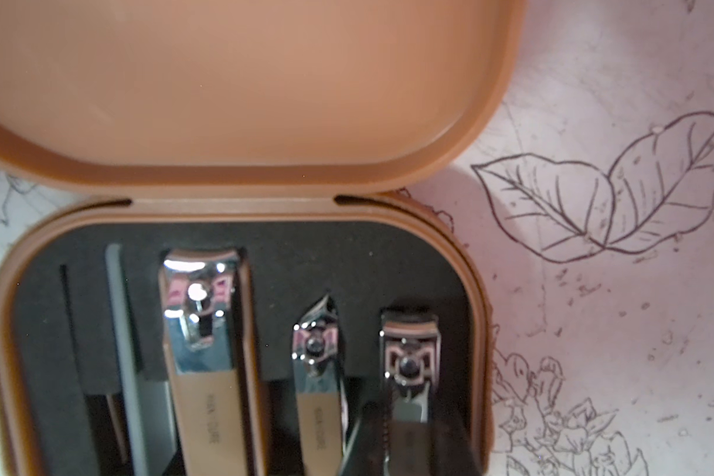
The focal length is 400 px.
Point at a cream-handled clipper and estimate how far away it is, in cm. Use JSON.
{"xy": [199, 274], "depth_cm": 8.6}
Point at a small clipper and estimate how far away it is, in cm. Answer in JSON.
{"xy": [410, 330], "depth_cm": 9.0}
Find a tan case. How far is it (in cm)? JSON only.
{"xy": [93, 8], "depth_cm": 7.4}
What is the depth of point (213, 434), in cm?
9.1
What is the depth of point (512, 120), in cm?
9.9
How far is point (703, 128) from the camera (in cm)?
10.1
